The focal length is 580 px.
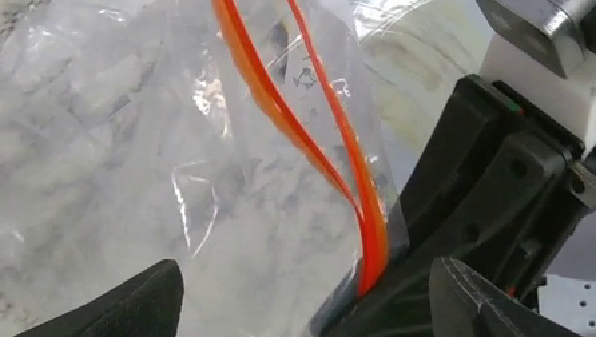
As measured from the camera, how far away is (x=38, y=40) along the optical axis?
432mm

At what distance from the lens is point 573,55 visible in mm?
203

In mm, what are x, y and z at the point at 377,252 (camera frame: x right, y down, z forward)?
(33, 34, 235)

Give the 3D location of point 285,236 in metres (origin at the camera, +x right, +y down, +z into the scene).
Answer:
(-0.011, 0.062, 0.529)

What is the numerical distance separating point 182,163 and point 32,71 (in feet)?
0.42

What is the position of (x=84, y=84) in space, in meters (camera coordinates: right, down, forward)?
(-0.158, -0.062, 0.445)

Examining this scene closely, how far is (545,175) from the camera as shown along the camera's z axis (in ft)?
0.69

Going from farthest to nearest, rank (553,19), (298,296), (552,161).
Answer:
(298,296)
(552,161)
(553,19)

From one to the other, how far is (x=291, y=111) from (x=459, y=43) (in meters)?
0.43

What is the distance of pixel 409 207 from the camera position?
0.813 ft

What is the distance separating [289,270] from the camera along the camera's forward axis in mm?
519

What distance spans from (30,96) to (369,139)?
0.28 metres

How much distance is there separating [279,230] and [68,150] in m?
0.20

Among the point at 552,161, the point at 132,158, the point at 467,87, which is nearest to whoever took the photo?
the point at 552,161

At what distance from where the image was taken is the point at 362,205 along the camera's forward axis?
229 millimetres

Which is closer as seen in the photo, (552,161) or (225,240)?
(552,161)

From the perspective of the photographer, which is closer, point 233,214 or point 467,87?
point 467,87

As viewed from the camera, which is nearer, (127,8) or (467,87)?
(467,87)

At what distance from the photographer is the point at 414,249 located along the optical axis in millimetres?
245

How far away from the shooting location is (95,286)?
1.297ft

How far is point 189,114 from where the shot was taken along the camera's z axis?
0.50 meters

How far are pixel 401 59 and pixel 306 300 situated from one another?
0.27 m

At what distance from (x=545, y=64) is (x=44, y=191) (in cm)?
32.2
